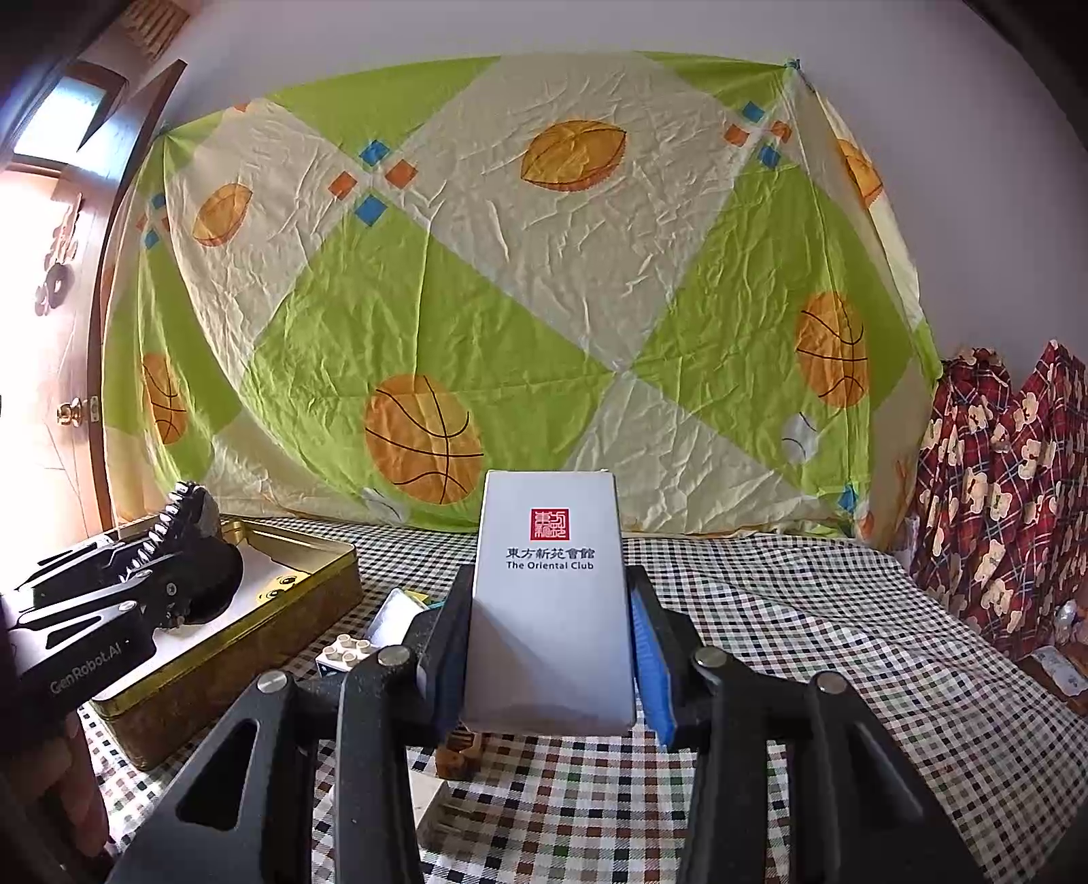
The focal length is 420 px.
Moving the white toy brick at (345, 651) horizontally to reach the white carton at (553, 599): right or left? right
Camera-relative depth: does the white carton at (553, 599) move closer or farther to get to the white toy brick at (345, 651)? farther
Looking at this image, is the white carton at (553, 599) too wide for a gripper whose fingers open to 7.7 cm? no
